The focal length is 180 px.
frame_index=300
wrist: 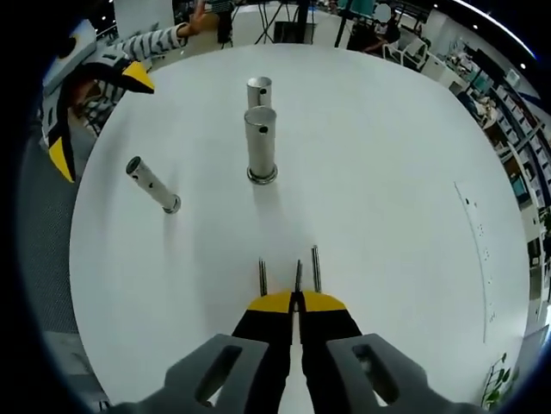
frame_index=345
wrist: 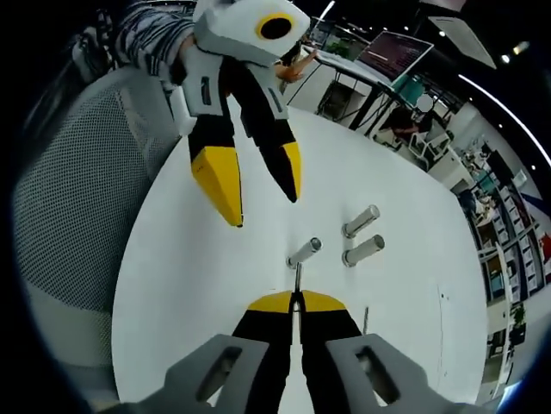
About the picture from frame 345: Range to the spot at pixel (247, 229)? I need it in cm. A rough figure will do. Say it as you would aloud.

twenty-two centimetres

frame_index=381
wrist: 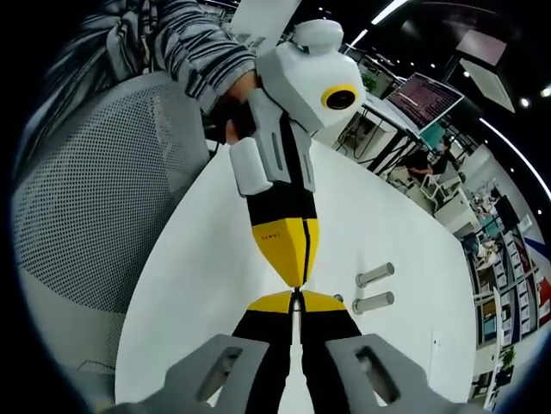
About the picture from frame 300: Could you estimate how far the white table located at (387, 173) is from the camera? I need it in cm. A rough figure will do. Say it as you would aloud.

eighteen centimetres

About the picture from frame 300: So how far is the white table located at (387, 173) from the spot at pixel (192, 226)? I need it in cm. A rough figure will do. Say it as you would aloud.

twenty centimetres

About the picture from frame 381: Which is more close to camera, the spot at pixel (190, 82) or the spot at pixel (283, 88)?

the spot at pixel (283, 88)

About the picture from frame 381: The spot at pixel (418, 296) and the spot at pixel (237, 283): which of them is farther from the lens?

the spot at pixel (418, 296)

